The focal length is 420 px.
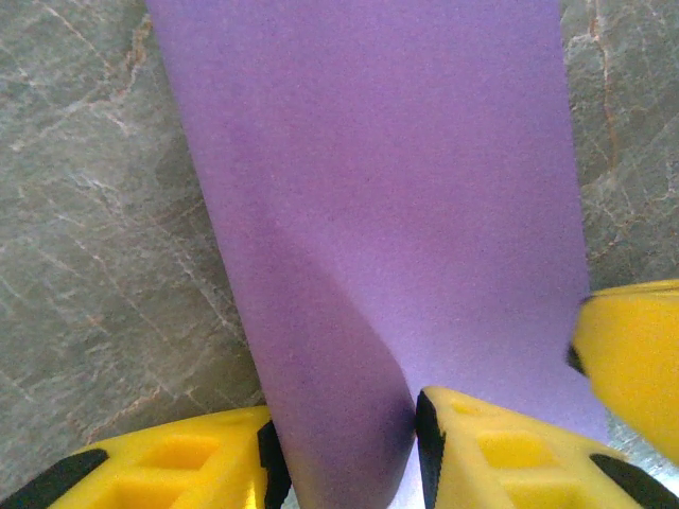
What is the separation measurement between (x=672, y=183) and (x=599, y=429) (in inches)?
2.79

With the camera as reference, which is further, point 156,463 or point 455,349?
point 455,349

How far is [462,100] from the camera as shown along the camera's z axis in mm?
90

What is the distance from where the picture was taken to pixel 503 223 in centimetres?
9.7

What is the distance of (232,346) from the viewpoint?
86 millimetres

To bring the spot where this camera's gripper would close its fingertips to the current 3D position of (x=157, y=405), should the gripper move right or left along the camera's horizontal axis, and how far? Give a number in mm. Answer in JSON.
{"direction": "left", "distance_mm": 37}

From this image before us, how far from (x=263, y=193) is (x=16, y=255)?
0.04 metres

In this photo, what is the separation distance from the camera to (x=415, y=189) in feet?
0.29

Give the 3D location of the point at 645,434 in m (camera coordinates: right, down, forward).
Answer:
(0.048, 0.027, 0.063)

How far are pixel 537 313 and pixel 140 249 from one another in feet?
0.30

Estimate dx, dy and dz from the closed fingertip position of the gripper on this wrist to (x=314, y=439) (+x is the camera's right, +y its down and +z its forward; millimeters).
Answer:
(-5, 2, -10)

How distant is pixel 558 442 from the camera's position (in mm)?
65

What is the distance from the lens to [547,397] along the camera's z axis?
0.358 feet

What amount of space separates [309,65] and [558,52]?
0.199 feet

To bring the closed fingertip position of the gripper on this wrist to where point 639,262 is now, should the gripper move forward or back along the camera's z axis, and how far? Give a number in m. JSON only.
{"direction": "forward", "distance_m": 0.019}

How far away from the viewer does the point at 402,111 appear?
86 millimetres

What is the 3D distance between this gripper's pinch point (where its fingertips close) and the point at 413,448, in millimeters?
21

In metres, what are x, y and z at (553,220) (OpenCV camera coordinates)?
(0.054, -0.009, 0.102)

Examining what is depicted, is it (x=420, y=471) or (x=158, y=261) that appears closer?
(x=158, y=261)

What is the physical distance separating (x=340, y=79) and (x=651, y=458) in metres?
0.14

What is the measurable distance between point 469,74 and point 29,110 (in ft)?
0.28

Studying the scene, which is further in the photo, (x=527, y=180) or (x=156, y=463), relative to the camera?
(x=527, y=180)

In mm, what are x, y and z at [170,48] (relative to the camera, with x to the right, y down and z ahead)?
(-29, -36, 73)

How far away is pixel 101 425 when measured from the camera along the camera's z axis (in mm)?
81

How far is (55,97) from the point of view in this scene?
0.233 ft
